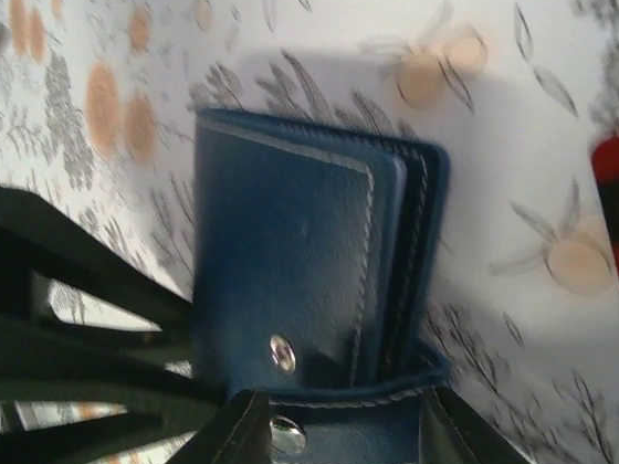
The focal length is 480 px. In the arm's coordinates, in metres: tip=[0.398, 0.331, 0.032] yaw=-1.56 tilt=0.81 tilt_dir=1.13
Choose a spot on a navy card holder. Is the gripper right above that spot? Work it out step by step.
Navy card holder: pixel (317, 196)
Going straight down, the gripper lands at: (351, 413)
Offset right in the image ~ -0.013 m
Offset up in the image ~ 0.043 m
Image right, in the arm's axes = (cos(yaw), sin(yaw)) = (cos(-1.56), sin(-1.56)) = (0.011, -1.000)
Image up, in the arm's axes = (-sin(yaw), cos(yaw)) = (1.000, 0.011)
Move = offset right * image right + offset up * image up = -0.013 * (0.011, -1.000) + 0.043 * (1.000, 0.011) = (0.043, 0.013) m
Target = tip + move = (0.398, 0.331) + (0.043, 0.013) = (0.441, 0.344) m
Distance to move = sqrt(0.043**2 + 0.013**2) = 0.045 m
Lined up (within 0.02 m)? 0.045 >= 0.02, so no
